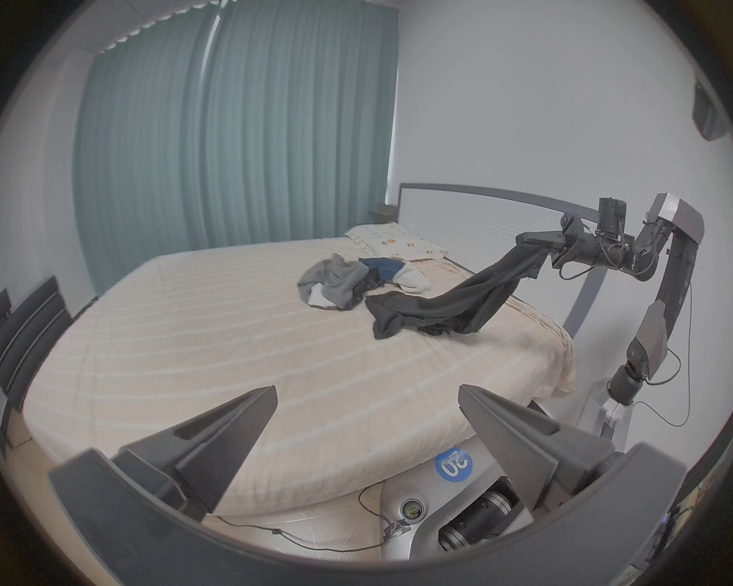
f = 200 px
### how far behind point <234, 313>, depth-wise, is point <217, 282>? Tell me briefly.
The depth of point <217, 282> exceeds that of point <234, 313> by 187 millimeters.

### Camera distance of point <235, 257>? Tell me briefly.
The z-distance from the camera to point <235, 257> is 1059 millimeters.

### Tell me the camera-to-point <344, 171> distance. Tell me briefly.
The range from the camera to point <344, 171> is 1595 millimeters.

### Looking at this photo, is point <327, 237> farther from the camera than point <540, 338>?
yes

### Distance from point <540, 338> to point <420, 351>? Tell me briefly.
The actual distance between point <420, 351> and point <540, 338> is close to 449 millimeters.

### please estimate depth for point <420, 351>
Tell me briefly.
The z-distance from the camera to point <420, 351> is 493 millimeters.

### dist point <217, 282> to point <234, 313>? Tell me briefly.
Measured point to point, point <217, 282> and point <234, 313> are 323 millimeters apart.

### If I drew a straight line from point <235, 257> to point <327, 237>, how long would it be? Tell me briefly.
The straight-line distance between point <235, 257> and point <327, 237> is 916 millimeters.

